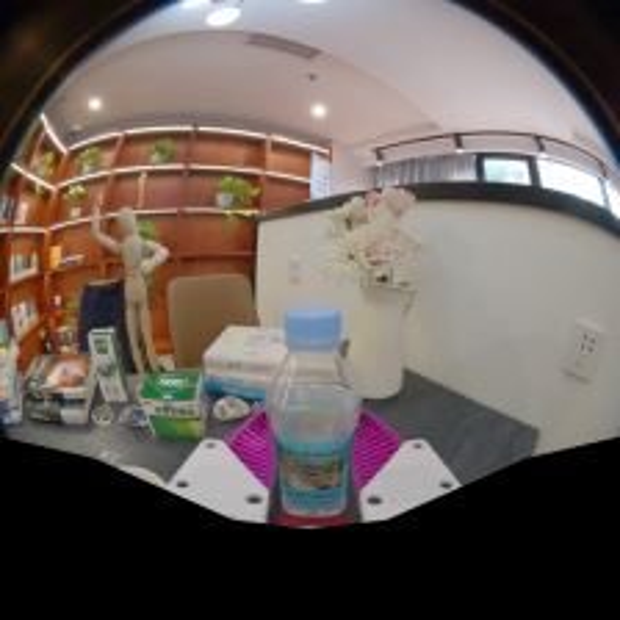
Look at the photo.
Carrying the bottle near (319, 460) to the small green-and-white carton near (172, 408) means a horizontal move to the left in the frame.
toward the bottle near (319, 460), the camera-relative depth direction for the small green-and-white carton near (172, 408): closer
With respect to the small green-and-white carton near (172, 408), the white vase near (375, 352) is positioned to the right in the frame.
the white vase near (375, 352) is the destination; in depth from the camera, the bottle near (319, 460) goes farther
